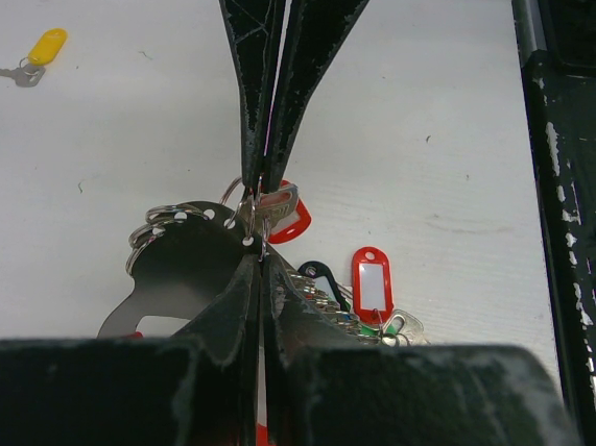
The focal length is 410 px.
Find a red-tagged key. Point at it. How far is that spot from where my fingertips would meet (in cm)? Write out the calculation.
Where the fingertips would meet: at (262, 263), depth ~ 14.9 cm
Red-tagged key: at (372, 279), depth ~ 24.0 cm
Forward = object depth - fingertip depth = 24.0 - 14.9 = 9.1 cm
Right of the fingertips ~ 6.3 cm
Down from the fingertips ~ 2.2 cm
Distance = sqrt(forward**2 + right**2 + down**2) = sqrt(9.1**2 + 6.3**2 + 2.2**2) = 11.3 cm
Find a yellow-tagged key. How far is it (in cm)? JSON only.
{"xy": [51, 40], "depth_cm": 36.0}
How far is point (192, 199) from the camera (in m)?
0.28
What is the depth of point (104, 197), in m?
0.28
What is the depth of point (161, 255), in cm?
14.3
